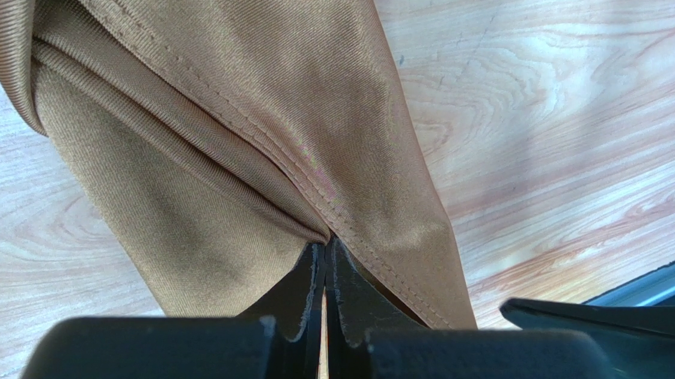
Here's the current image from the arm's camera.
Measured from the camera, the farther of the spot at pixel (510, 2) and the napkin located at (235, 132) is the spot at pixel (510, 2).
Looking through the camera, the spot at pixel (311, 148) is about 138 millimetres away.
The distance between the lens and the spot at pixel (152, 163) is 119 millimetres.
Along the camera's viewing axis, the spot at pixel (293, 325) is 71 millimetres out.
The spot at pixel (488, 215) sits 197 millimetres from the camera.
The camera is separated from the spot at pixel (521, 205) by 204 millimetres.
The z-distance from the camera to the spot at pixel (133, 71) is 107 millimetres.
